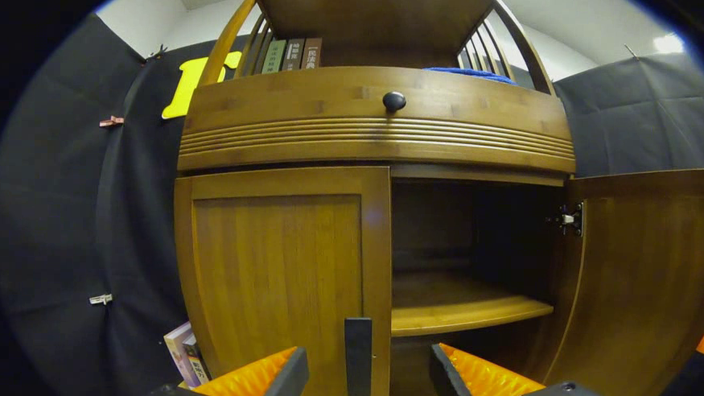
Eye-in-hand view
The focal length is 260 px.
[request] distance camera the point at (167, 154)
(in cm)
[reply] 64.8
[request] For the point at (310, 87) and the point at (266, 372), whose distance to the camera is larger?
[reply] point at (310, 87)
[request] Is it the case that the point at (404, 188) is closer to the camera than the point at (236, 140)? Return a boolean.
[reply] false
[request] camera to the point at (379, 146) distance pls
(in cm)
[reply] 26.7
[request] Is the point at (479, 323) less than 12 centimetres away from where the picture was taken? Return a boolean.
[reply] false
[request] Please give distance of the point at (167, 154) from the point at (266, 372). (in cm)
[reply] 81.3
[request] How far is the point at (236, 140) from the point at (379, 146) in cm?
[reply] 16.2
